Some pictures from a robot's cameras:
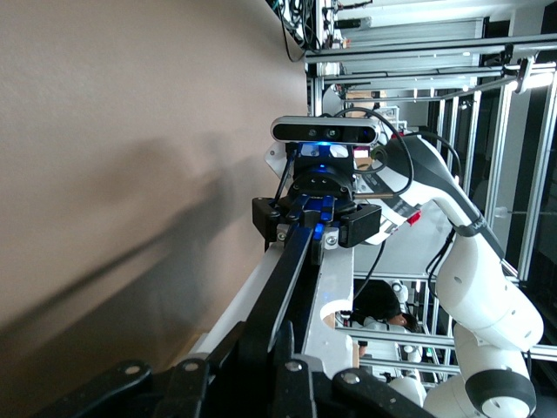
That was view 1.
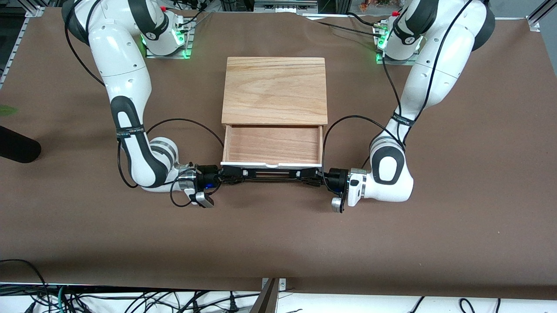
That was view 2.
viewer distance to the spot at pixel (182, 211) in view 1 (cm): 40.5
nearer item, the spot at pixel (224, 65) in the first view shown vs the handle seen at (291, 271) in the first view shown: handle seen at (291, 271) in the first view shown
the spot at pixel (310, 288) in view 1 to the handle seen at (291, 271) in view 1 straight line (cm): 4.0
